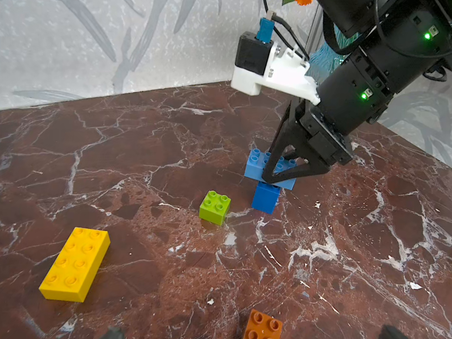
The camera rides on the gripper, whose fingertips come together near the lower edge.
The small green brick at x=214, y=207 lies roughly 0.234 m from the fingertips.
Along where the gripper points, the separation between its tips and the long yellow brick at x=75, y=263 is 0.121 m.
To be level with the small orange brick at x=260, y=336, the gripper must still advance 0.088 m.
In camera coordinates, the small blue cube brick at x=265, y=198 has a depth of 0.345 m.
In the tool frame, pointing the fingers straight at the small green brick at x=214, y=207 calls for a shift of 0.047 m to the left and 0.069 m down.
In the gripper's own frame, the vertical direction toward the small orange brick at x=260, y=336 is down.
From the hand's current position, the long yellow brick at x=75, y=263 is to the left.
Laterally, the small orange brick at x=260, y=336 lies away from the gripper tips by 0.008 m to the right.
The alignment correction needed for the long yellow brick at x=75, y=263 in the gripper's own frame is 0.165 m to the left and 0.070 m down.
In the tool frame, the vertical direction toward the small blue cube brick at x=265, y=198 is down.
